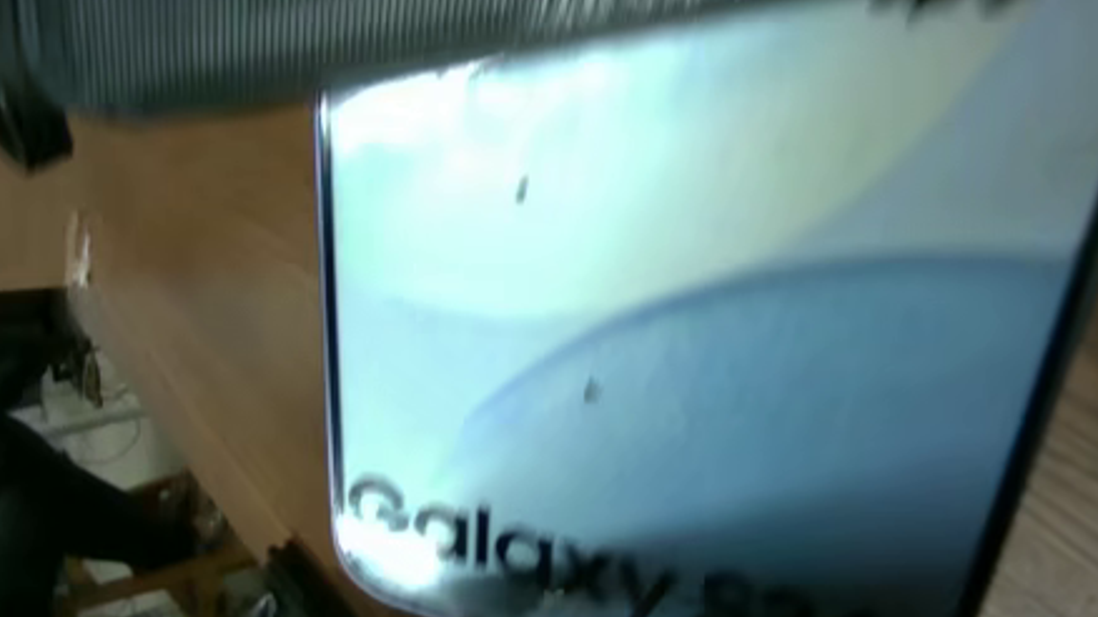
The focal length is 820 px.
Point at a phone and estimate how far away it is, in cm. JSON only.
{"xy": [713, 242], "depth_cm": 7.6}
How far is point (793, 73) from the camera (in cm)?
6.8
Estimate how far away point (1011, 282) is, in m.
0.069
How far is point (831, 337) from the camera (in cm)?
7.5
